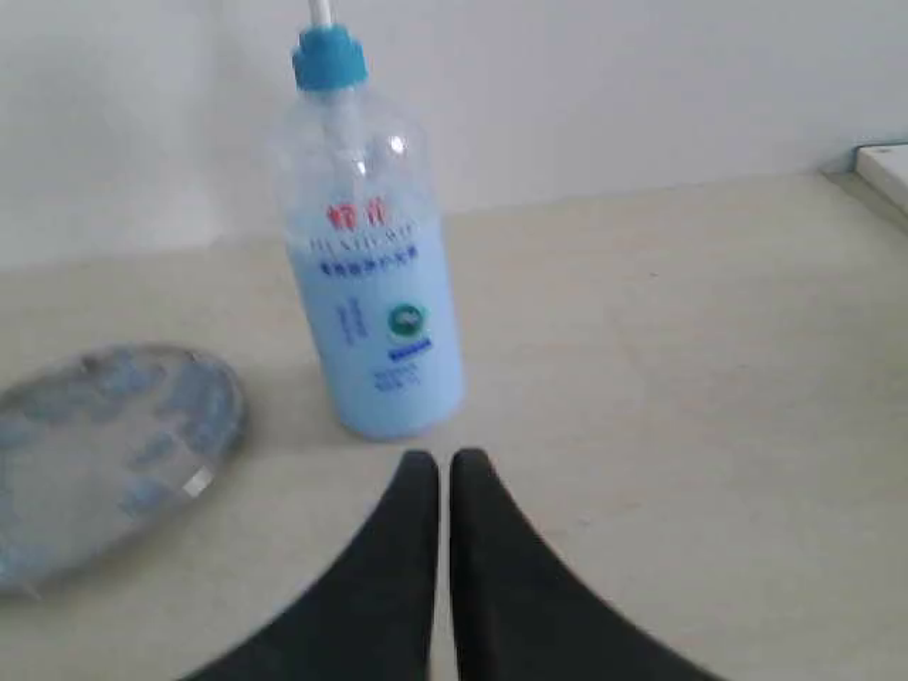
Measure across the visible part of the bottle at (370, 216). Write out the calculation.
Physical span ≈ 8.0 cm
Endpoints: (284, 229), (436, 207)
Span in the image = √((436 - 284)² + (229 - 207)²) = 154 px
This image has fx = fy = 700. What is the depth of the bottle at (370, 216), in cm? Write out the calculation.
Distance from the camera = focal length × physical span / span in the image = 700 × 8.0 / 154 = 36.4 cm
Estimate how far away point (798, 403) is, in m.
0.402
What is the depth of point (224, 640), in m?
0.326
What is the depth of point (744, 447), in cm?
37.9
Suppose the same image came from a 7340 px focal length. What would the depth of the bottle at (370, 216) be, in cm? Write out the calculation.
Distance from the camera = focal length × physical span / span in the image = 7340 × 8.0 / 154 = 381.3 cm
